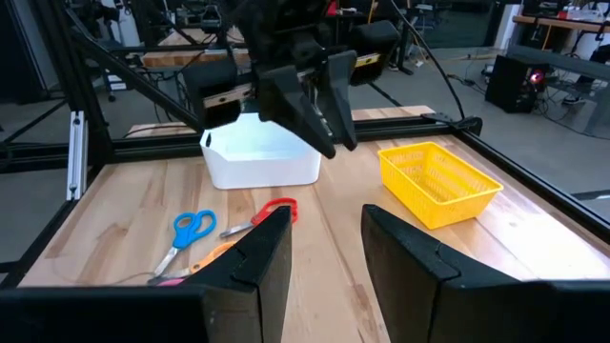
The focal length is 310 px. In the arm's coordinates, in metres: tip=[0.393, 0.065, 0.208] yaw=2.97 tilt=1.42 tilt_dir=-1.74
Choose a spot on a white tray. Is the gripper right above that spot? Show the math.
White tray: at (262, 159)
Where the gripper would land: below the picture
Error right in the picture: about -0.080 m
Error up in the picture: about 0.340 m
Picture right, in the arm's axes = (cos(yaw), sin(yaw)) = (cos(2.97), sin(2.97)) = (-0.985, 0.171)
Picture up, in the arm's axes = (-sin(yaw), cos(yaw)) = (-0.171, -0.985)
Move = error right * picture right + error up * picture up = -0.080 * (-0.985, 0.171) + 0.340 * (-0.171, -0.985) = (0.021, -0.349) m
Goal = tip + move = (0.393, 0.065) + (0.021, -0.349) = (0.414, -0.284) m
Distance to move = sqrt(0.021^2 + (-0.349)^2) = 0.350 m
Lined up (within 0.02 m)? 0.350 >= 0.02, so no
